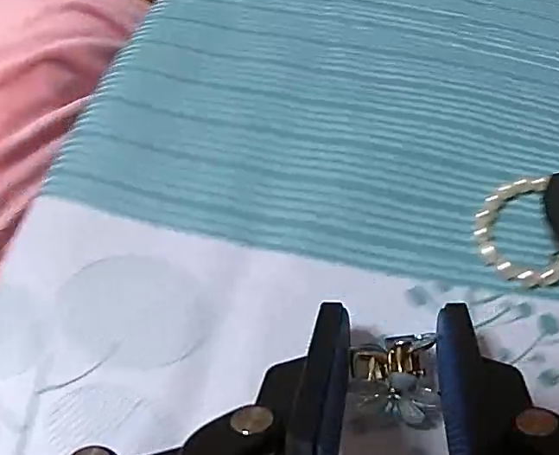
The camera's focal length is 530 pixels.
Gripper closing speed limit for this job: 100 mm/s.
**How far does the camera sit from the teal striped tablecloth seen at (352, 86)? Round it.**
18 cm

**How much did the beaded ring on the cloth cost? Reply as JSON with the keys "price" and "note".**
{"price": null, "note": "I can't tell the price from the photo."}

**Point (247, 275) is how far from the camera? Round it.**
15 cm

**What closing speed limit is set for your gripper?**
100 mm/s

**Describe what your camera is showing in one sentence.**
Two dark gripper fingers are around a small flower-shaped clip with gold-coloured metal parts, above a teal striped and white printed cloth, with a ring of pearl-like beads to the right and pink fabric at the upper left.

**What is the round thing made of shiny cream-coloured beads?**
It looks like a pearl bracelet or a beaded hair tie.

